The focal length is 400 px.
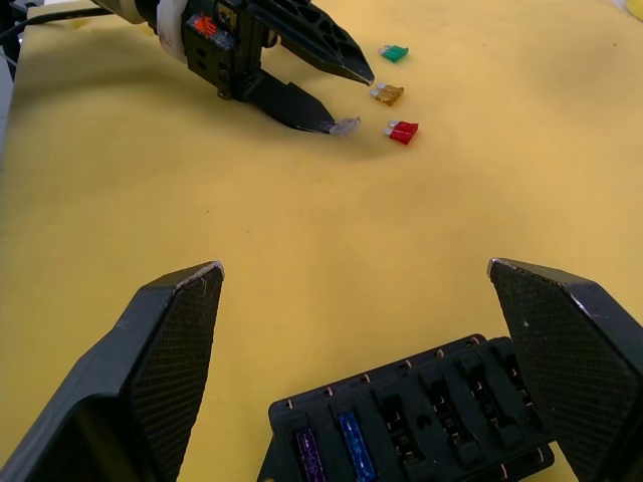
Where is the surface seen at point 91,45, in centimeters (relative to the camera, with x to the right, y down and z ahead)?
(-18.1, -15.2, 31.1)

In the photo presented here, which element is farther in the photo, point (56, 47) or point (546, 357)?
point (56, 47)

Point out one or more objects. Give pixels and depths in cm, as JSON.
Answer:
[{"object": "purple fuse", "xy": [306, 452], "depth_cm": 13.2}, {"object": "blue fuse", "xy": [349, 439], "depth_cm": 13.5}]

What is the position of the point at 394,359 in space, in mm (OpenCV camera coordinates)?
(32, 54, 176)

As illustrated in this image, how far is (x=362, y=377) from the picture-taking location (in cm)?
15.0

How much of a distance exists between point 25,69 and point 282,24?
20.5cm

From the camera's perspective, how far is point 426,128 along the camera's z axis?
277 millimetres

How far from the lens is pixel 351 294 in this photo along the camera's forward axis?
193 mm

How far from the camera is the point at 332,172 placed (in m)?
0.24

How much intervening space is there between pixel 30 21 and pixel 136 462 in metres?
0.39

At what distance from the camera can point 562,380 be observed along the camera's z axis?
0.07 meters

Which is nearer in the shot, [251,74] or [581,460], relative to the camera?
[581,460]

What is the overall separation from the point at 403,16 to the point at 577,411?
1.278 feet

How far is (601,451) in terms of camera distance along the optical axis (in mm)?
65

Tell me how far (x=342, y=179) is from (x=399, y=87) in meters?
0.10

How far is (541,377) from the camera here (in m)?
0.08

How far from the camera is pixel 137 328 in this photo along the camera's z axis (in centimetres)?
6.6
